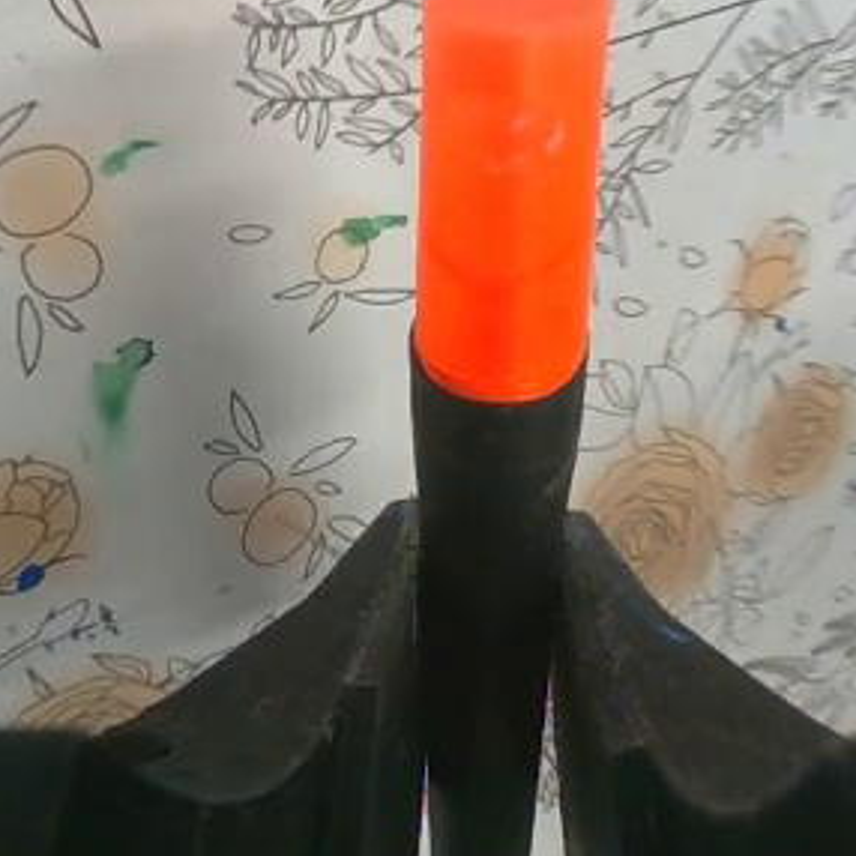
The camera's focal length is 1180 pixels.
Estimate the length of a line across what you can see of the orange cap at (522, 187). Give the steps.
Physical span: about 1.5 cm
Endpoints: (419, 180), (592, 192)
Apparent span = sqrt((592 - 419)^2 + (192 - 180)^2) = 173 px
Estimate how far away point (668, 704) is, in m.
0.084
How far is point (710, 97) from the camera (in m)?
0.200
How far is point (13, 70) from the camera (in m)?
0.137
